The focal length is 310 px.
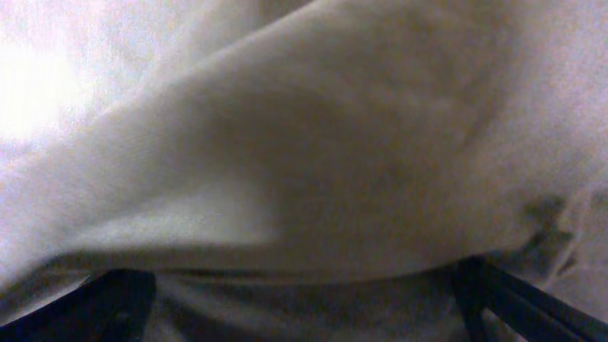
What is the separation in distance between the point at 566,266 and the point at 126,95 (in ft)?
0.52

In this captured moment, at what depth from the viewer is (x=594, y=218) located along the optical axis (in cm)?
9.7

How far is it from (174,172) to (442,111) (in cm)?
9.3

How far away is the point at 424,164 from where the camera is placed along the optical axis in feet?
0.34

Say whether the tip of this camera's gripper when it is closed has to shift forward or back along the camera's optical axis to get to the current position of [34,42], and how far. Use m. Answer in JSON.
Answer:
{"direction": "forward", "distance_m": 0.021}

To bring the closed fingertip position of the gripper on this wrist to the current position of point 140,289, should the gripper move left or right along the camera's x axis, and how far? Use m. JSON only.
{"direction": "left", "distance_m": 0.047}

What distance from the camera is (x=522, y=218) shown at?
0.10 m

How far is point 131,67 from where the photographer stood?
112mm

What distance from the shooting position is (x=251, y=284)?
10.0 cm

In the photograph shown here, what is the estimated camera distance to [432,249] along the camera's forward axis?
0.10 meters

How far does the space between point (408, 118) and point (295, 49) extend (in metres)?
0.04

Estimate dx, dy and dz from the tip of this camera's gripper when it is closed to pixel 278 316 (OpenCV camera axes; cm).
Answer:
(-0.7, 1.2, 0.4)

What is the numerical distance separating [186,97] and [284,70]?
34mm

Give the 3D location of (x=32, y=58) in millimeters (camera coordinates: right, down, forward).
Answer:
(-101, -42, 114)

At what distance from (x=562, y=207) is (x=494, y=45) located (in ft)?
0.19

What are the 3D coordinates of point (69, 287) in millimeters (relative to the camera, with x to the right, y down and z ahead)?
(-75, 38, 99)

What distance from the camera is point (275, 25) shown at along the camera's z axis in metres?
0.11

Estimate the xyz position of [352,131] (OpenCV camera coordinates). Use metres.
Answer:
(0.017, -0.013, 0.105)

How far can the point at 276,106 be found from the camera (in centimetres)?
10.4

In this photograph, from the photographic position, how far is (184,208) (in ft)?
0.33

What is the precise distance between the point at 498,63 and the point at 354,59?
0.05 meters

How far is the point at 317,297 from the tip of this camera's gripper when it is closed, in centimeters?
1.0
